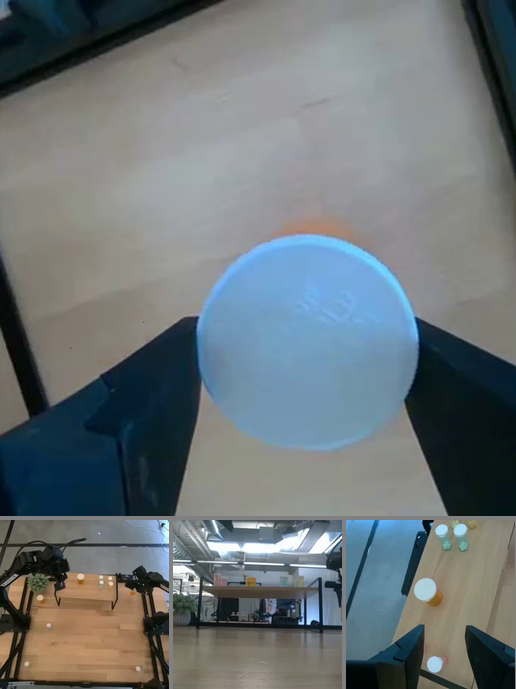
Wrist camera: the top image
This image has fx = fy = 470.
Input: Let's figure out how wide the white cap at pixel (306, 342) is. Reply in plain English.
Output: Roughly 1.7 inches.
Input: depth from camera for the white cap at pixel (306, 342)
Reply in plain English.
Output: About 3.6 inches.
